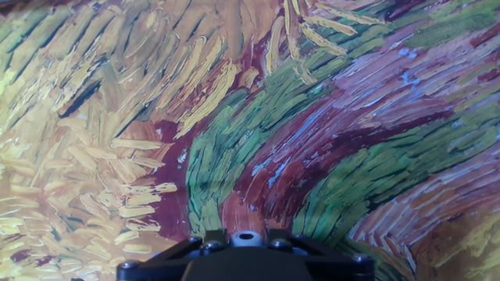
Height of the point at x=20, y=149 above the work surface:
0.000 metres
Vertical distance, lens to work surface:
0.402 metres
